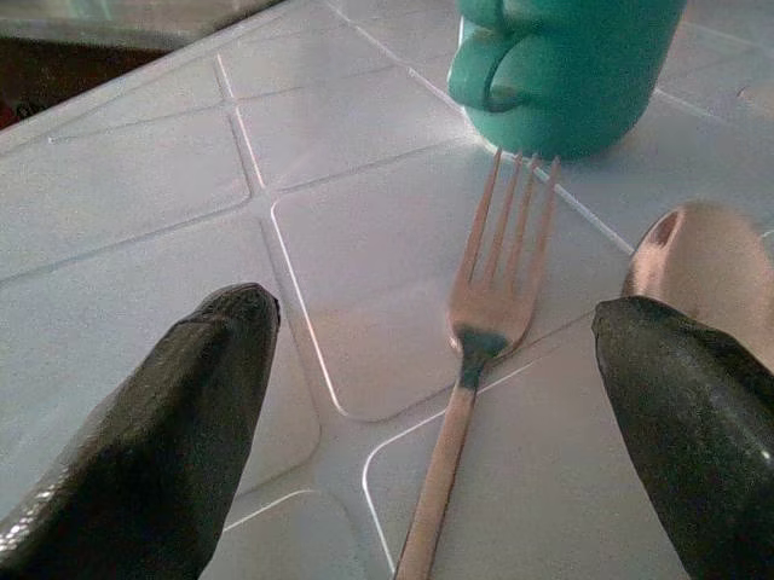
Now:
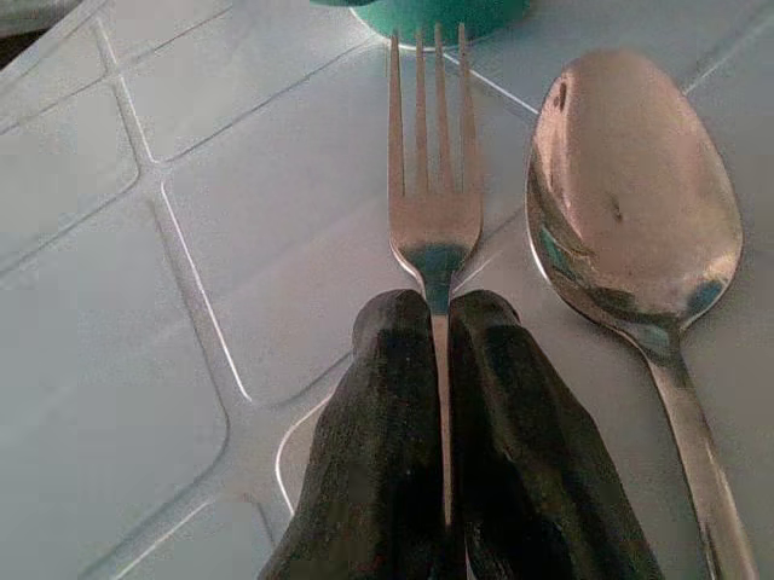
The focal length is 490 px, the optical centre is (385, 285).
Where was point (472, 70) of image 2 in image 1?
[558, 185]
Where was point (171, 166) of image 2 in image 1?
[281, 195]
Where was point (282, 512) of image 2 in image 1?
[368, 521]
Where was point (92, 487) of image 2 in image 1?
hidden
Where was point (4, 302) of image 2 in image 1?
[111, 274]
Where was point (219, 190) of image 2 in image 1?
[325, 226]
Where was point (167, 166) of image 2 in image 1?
[277, 194]
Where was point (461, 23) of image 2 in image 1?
[561, 146]
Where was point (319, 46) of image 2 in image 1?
[424, 130]
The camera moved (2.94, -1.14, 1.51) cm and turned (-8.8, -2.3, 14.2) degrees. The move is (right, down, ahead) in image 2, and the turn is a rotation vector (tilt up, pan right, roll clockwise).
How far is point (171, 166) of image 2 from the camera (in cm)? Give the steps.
Same point in image 1: (281, 195)
Lens distortion: small
Without the rotation = (281, 195) rotated by (8.8, 2.3, -14.2) degrees = (269, 143)
Disparity in x = 269 - 171 = 98 px
Pixels from centre = 269 - 385 = -116 px
Depth = (focal length * move right - pixels from centre * move ahead) / disparity = (490 * 2.94 - (-116) * 1.51) / 98 = (1440.6 - (-175.16)) / 98 = 1615.76 / 98 = 16.5 cm
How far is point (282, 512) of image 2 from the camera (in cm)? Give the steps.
Same point in image 1: (368, 521)
Lens distortion: small
Without the rotation = (368, 521) rotated by (8.8, 2.3, -14.2) degrees = (434, 430)
Disparity in x = 434 - 282 = 152 px
Pixels from centre = 434 - 385 = 49 px
Depth = (focal length * move right - pixels from centre * move ahead) / disparity = (490 * 2.94 - 49 * 1.51) / 152 = (1440.6 - 73.99) / 152 = 1366.61 / 152 = 9.0 cm
